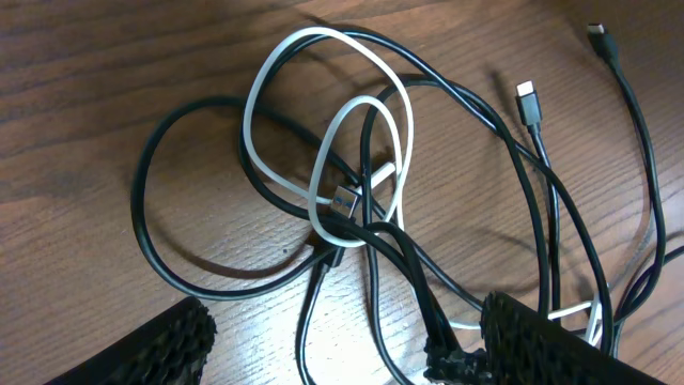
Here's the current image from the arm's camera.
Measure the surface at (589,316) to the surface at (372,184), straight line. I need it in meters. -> About 0.181 m
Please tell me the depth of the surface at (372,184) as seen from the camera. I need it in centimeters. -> About 18.6 cm
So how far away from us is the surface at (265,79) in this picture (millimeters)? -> About 170 mm
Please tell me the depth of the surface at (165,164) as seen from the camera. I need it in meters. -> About 0.162 m
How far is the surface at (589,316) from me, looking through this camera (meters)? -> About 0.233 m
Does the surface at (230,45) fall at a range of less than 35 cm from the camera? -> Yes
